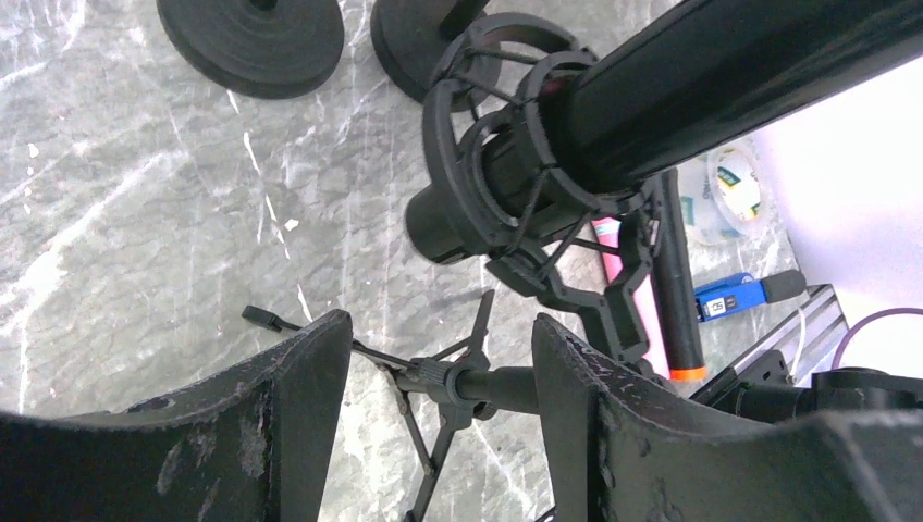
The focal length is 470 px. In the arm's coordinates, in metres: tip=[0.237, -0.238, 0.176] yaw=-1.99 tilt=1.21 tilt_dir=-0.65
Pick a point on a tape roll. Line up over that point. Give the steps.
Tape roll: at (722, 196)
Going straight down, the gripper lands at: (312, 351)
Offset right in the picture ≈ 0.377 m
Offset up in the picture ≈ 0.167 m
Picture right, in the arm's axes = (cos(yaw), sin(yaw)) = (cos(-1.99), sin(-1.99)) = (-0.407, -0.913)
Picture up, in the arm's axes = (-sin(yaw), cos(yaw)) = (0.913, -0.407)
Move = offset right · picture right + offset up · picture up = 0.377 · (-0.407, -0.913) + 0.167 · (0.913, -0.407) = (-0.001, -0.412) m
New position = tip + move = (0.237, -0.238) + (-0.001, -0.412) = (0.236, -0.650) m
Distance to move = √((-0.001)² + (-0.412)²) = 0.412 m
Lined up before the move (within 0.02 m)? 0.412 ≥ 0.02, so no
